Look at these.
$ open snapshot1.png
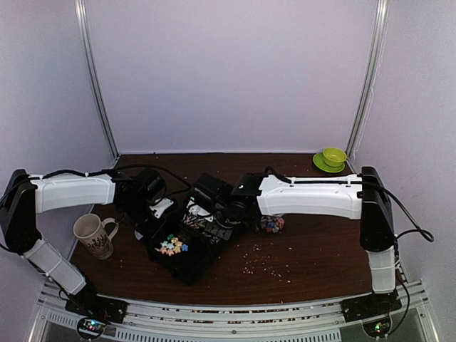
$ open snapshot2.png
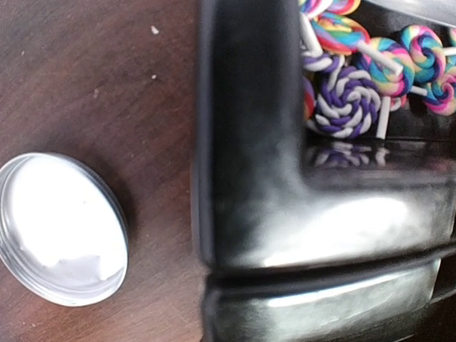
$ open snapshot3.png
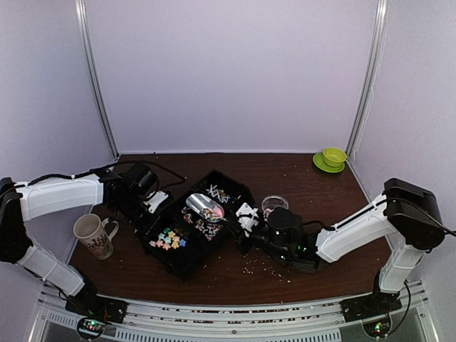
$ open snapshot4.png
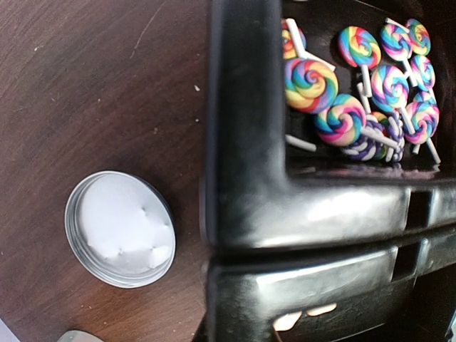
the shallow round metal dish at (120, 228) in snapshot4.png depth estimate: 160 mm
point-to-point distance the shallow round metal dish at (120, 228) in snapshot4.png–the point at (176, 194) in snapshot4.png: 52 mm
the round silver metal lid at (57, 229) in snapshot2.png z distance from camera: 133 mm
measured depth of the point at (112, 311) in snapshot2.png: 148 mm
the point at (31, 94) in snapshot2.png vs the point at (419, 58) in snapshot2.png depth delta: 21 mm
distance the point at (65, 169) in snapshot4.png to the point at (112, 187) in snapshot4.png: 44 mm
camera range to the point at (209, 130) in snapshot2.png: 45 mm
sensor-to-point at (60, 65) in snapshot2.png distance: 114 mm
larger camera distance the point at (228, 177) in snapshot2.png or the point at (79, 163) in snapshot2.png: the point at (79, 163) in snapshot2.png
